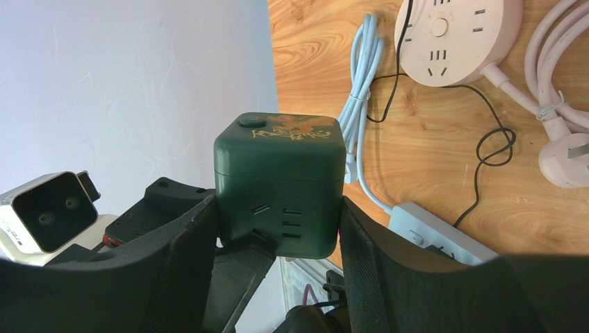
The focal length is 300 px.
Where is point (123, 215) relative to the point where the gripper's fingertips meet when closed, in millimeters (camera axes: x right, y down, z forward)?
(-111, 16, 58)

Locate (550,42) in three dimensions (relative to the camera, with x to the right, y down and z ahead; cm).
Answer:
(18.4, -8.7, 21.0)

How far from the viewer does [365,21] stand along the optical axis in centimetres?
32.9

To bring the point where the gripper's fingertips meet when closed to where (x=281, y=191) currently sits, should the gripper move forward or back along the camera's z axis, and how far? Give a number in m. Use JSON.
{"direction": "back", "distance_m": 0.024}

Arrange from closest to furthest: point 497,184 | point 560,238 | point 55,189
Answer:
point 55,189, point 560,238, point 497,184

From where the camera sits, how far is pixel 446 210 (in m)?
0.319

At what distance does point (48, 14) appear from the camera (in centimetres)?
45.7

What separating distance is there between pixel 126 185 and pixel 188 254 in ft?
1.728

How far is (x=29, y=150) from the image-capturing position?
47.4cm

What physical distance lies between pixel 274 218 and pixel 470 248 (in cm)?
23.9

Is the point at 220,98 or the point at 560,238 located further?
the point at 220,98

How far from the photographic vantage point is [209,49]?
0.577 meters

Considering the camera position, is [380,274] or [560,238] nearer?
[380,274]

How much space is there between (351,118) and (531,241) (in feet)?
0.716

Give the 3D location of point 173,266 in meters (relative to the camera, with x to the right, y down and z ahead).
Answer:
(-0.035, 0.030, 0.087)

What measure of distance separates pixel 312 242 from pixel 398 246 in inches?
2.07

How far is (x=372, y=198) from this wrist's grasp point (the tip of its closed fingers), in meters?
0.259

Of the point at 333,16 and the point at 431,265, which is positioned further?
the point at 333,16

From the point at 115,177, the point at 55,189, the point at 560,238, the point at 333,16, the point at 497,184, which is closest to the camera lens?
the point at 55,189

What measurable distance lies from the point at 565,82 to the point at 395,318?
0.249 metres

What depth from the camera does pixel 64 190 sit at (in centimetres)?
19.7

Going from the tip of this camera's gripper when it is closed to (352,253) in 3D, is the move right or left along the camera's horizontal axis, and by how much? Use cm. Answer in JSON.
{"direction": "right", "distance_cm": 2.8}

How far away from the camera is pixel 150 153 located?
56.1cm

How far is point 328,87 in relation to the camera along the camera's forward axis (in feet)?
1.489

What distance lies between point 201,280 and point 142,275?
0.048 m

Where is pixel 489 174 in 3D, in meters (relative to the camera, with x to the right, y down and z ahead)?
(0.182, 0.009, 0.273)

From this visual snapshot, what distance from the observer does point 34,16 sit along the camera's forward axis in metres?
0.449
